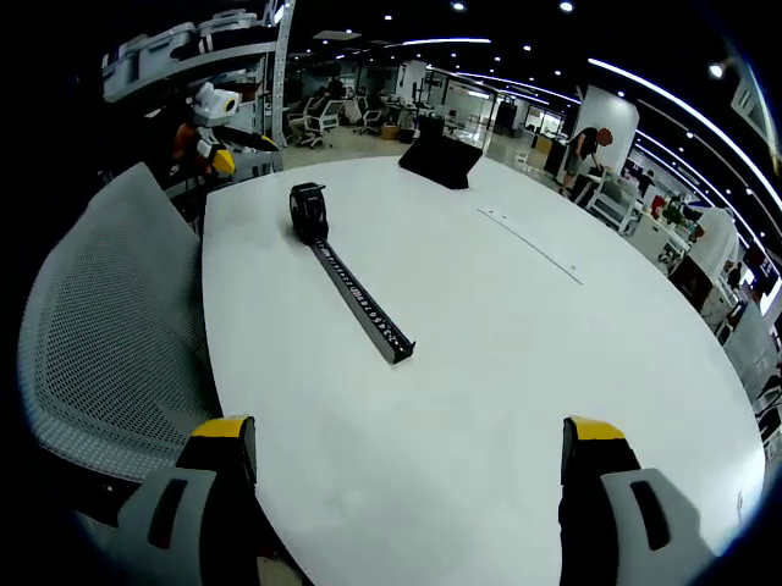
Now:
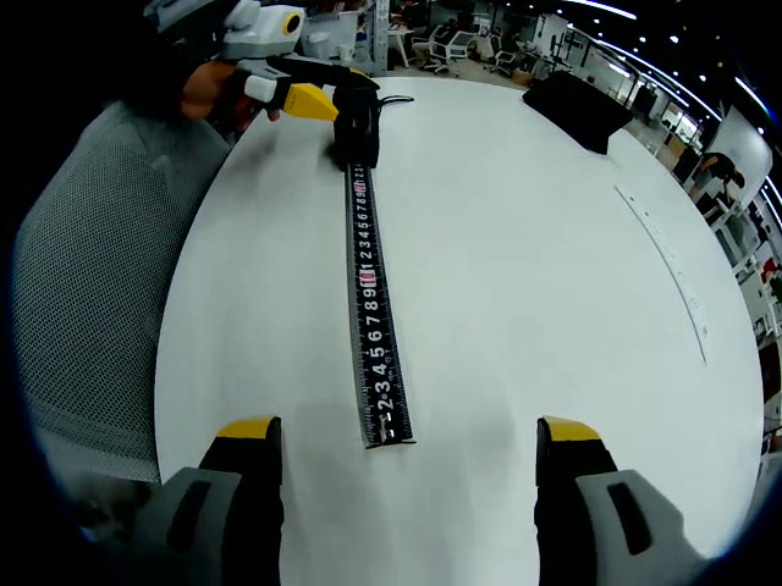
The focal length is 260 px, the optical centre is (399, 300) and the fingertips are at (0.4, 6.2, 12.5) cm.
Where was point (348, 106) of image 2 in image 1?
[300, 203]
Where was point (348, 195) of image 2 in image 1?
[323, 261]
